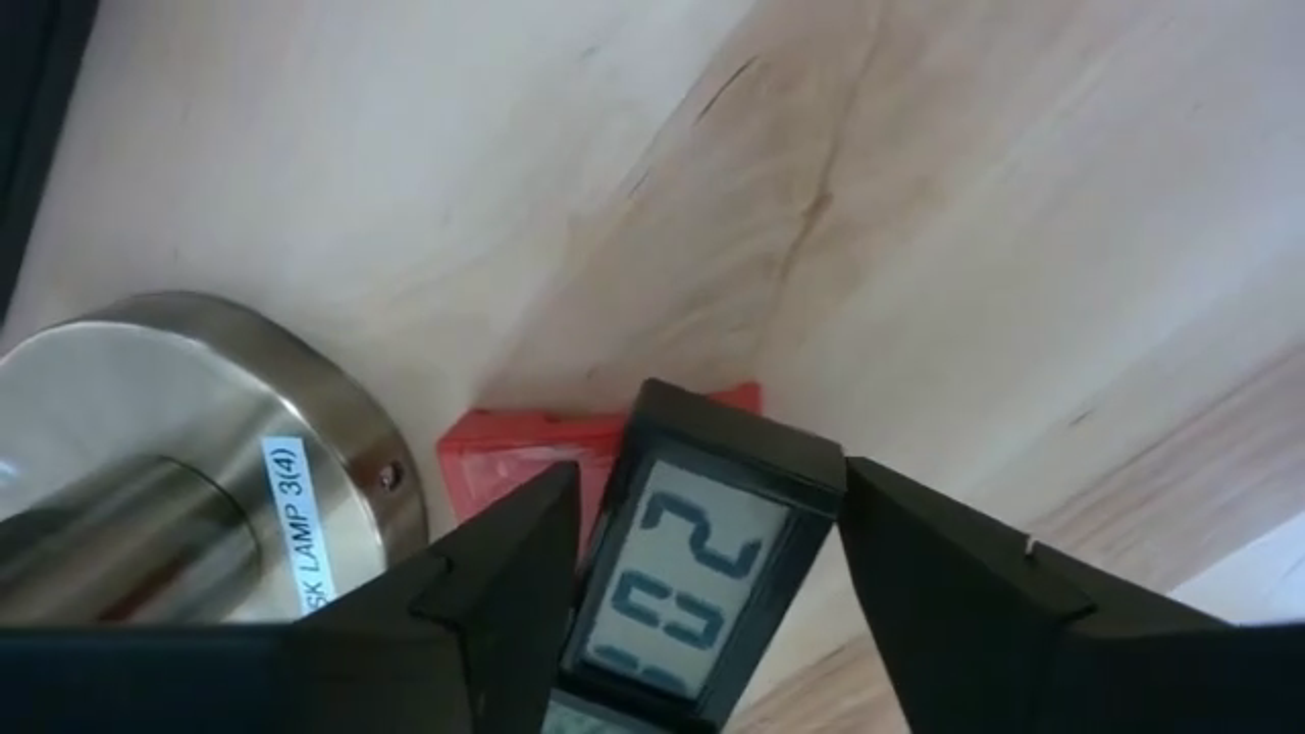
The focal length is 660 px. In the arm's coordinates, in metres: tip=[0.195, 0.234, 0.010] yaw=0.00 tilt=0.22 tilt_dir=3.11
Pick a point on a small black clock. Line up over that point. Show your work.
Small black clock: at (684, 571)
Spot straight below the gripper: (717, 489)
Offset right in the picture ≈ -0.003 m
Offset up in the picture ≈ -0.007 m
Picture right, in the arm's axes = (cos(yaw), sin(yaw)) = (cos(0.00), sin(0.00)) = (1.000, 0.000)
Picture up, in the arm's axes = (-sin(yaw), cos(yaw)) = (0.000, 1.000)
Move = offset right * picture right + offset up * picture up = -0.003 * (1.000, 0.000) + (-0.007) * (0.000, 1.000) = (-0.003, -0.007) m
Goal = tip + move = (0.195, 0.234) + (-0.003, -0.007) = (0.192, 0.227) m
Distance to move = sqrt((-0.003)^2 + (-0.007)^2) = 0.008 m
Lined up before the move (within 0.02 m)? 0.008 < 0.02, so yes
